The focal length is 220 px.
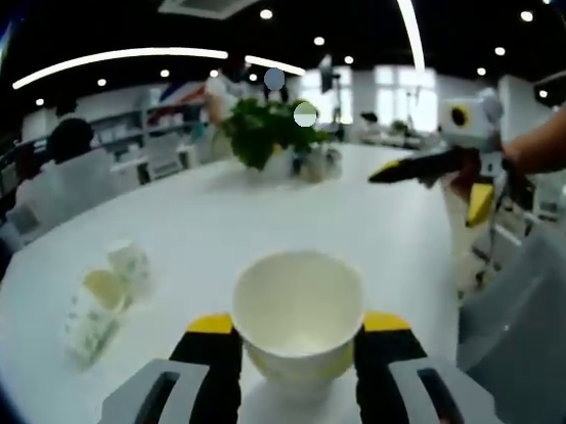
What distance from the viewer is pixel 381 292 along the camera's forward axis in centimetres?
25.1

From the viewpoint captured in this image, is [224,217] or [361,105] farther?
[361,105]

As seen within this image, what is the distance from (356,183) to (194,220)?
51.3cm

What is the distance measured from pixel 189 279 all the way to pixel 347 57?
577.1 cm

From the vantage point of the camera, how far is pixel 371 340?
0.07 m

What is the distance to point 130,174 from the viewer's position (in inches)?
85.27

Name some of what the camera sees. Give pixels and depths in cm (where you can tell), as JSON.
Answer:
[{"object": "upright paper cup", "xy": [298, 312]}, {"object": "potted plant", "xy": [270, 137], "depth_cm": 64.7}]

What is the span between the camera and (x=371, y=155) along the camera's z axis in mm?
1232

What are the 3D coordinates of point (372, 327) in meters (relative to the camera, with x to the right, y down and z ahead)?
(0.038, 0.049, 0.079)

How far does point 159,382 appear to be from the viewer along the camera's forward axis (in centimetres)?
4.8

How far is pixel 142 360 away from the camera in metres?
0.16

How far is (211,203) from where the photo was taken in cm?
59.8

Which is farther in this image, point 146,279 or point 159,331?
point 146,279

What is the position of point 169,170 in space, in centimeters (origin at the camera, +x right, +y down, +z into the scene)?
(-148.6, -55.8, 254.8)

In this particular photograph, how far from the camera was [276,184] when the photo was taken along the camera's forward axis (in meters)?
0.73

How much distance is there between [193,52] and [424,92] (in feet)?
16.20

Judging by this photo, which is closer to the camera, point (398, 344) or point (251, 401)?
point (398, 344)

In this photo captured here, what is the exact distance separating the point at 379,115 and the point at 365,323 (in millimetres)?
5631
